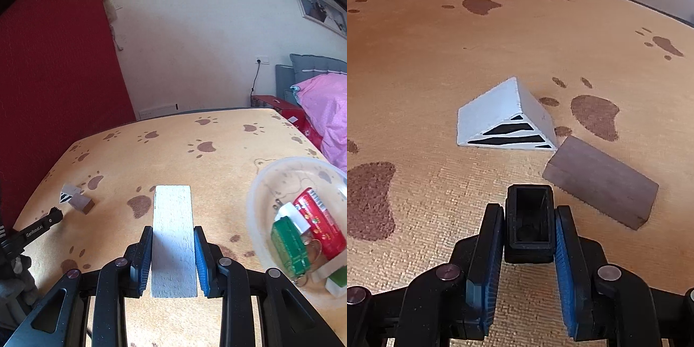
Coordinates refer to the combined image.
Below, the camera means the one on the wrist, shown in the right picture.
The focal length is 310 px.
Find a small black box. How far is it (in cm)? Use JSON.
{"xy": [529, 225], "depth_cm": 11.3}
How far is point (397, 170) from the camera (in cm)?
14.6
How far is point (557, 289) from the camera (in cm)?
12.3
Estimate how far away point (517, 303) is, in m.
0.12
